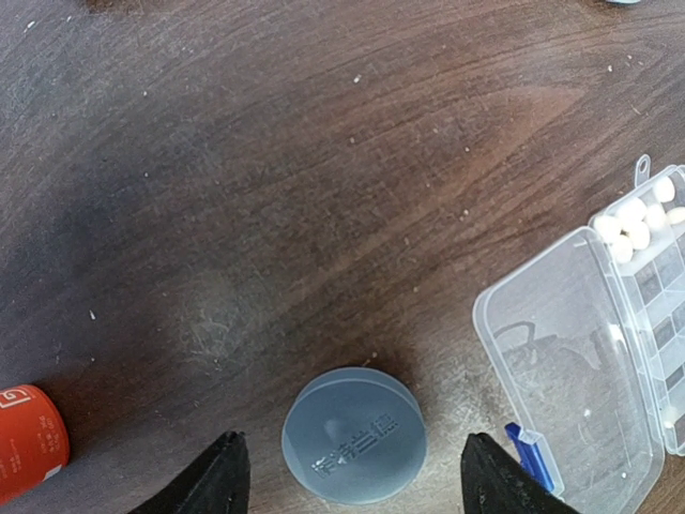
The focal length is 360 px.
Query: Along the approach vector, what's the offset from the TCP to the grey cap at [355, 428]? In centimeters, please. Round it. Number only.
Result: 2
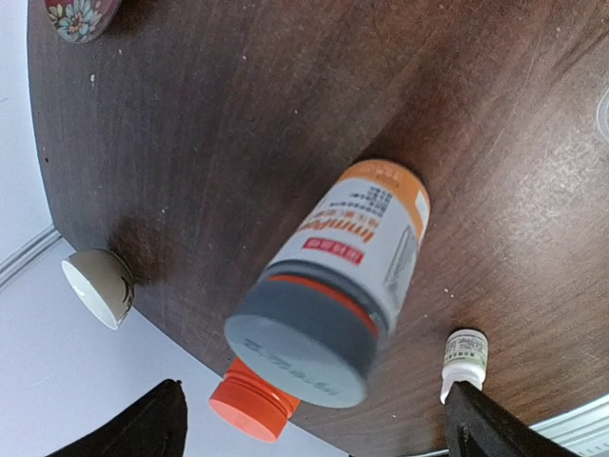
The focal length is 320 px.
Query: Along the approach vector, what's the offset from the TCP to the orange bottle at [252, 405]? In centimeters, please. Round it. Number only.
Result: 5
